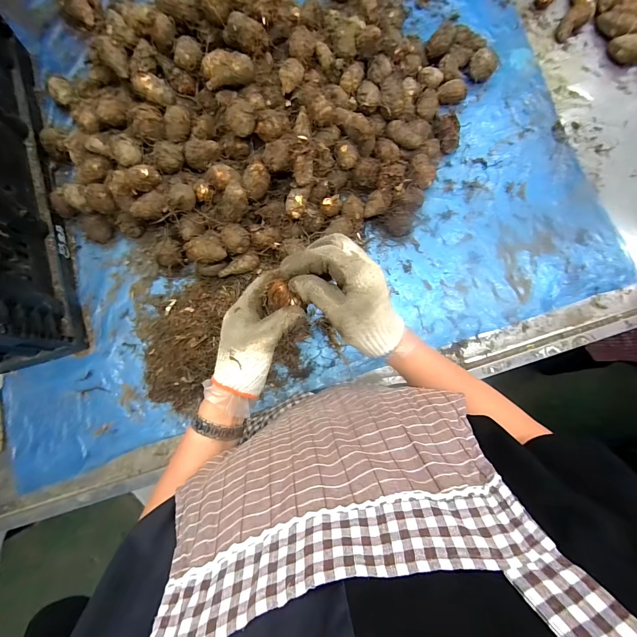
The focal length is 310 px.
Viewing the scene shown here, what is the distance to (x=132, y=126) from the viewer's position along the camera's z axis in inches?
18.82

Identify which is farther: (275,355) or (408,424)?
(275,355)

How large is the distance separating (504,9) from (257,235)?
680 mm

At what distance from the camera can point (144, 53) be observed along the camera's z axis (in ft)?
1.558

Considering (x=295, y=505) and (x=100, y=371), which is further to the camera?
(x=100, y=371)

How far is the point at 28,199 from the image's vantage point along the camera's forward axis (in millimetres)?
488

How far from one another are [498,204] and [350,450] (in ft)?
1.807

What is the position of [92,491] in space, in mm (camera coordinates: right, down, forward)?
(-355, 272, 490)

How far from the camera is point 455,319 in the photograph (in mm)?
553

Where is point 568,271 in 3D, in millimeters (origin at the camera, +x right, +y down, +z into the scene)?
(450, -84, 561)

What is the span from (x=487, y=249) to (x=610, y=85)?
1.394ft

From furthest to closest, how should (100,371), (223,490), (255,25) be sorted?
(100,371), (255,25), (223,490)

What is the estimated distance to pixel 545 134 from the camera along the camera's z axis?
594 mm

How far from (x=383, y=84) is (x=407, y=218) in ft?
0.747

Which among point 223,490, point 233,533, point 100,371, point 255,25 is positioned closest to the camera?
point 233,533

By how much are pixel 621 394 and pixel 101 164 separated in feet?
6.195

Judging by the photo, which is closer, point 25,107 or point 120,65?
point 120,65

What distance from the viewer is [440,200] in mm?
578

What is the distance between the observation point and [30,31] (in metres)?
0.593

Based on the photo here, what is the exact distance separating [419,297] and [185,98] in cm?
50.7

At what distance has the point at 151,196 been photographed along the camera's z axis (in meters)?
0.487

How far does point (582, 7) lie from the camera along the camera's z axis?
1.931ft

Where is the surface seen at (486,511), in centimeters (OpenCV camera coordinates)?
(10.3, 11.7, 19.0)
